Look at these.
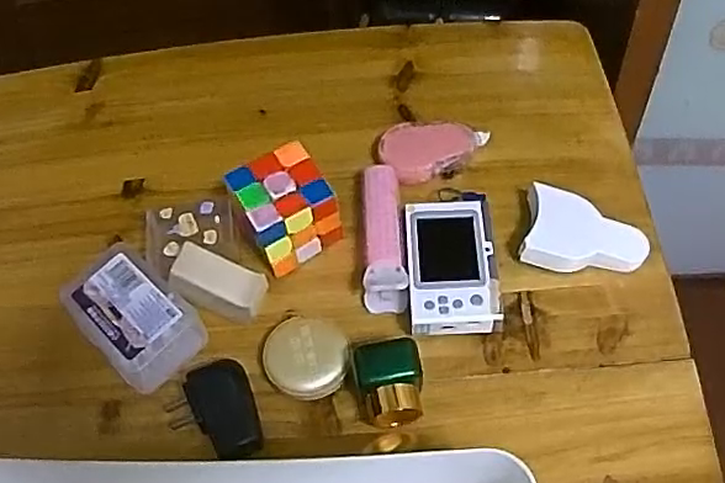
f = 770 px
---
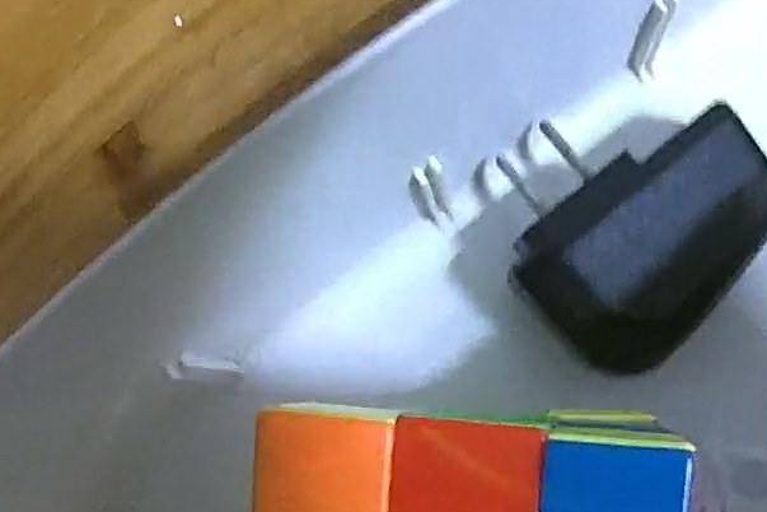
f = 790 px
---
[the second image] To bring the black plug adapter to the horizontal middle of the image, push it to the left.
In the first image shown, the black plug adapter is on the left.
